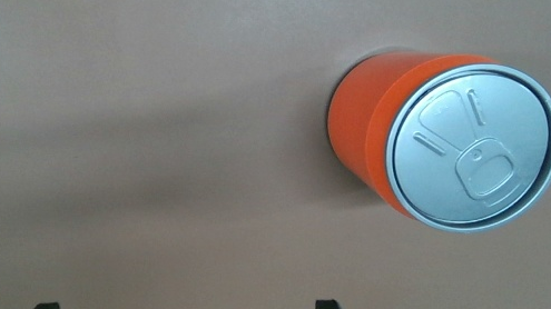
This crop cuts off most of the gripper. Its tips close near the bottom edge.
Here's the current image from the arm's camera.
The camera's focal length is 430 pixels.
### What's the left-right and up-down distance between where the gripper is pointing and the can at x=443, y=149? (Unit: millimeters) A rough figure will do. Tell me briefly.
Roughly 226 millimetres to the right and 33 millimetres up.

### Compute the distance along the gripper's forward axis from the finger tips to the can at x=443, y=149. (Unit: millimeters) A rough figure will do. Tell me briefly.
243 millimetres forward.

